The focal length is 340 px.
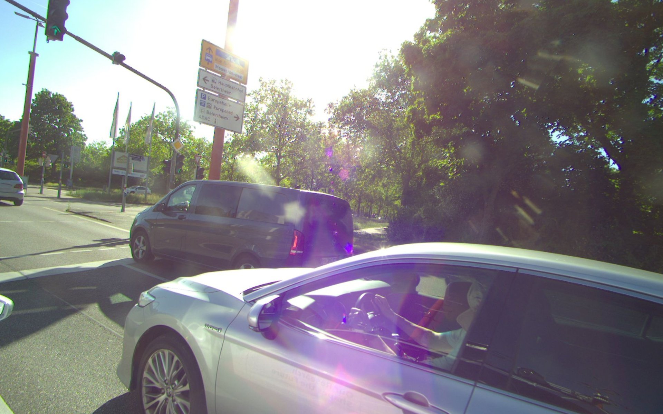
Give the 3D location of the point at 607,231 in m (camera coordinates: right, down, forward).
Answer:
(9.45, 0.51, 11.74)

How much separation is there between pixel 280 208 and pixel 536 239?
37.3 ft

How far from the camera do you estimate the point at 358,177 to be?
30909 mm

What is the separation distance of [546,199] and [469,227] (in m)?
3.85

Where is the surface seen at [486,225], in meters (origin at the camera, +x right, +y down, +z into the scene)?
(6.15, 0.35, 13.66)

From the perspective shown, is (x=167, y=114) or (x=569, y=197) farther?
(x=167, y=114)

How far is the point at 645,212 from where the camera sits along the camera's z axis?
14034 millimetres

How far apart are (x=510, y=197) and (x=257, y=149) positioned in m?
23.9

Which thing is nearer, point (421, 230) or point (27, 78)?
point (421, 230)

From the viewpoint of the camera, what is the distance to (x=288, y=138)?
109 ft

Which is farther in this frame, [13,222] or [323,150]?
[323,150]

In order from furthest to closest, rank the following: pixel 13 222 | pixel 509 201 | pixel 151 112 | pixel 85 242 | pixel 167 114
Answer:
pixel 167 114
pixel 151 112
pixel 509 201
pixel 13 222
pixel 85 242

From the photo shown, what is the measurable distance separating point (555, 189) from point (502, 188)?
6.80ft

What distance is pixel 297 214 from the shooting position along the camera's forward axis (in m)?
5.20

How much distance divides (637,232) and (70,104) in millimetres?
72578

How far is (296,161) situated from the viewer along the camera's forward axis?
33248 millimetres

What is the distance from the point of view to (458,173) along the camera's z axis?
1402 cm

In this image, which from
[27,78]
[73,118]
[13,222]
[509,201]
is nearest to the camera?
[13,222]

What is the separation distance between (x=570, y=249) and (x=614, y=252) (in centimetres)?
123

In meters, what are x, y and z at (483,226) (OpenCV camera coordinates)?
(6.07, 0.39, 13.74)

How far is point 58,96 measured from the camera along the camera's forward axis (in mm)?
54913

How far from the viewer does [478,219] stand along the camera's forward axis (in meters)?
15.4

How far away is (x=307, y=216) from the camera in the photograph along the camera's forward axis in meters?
5.07
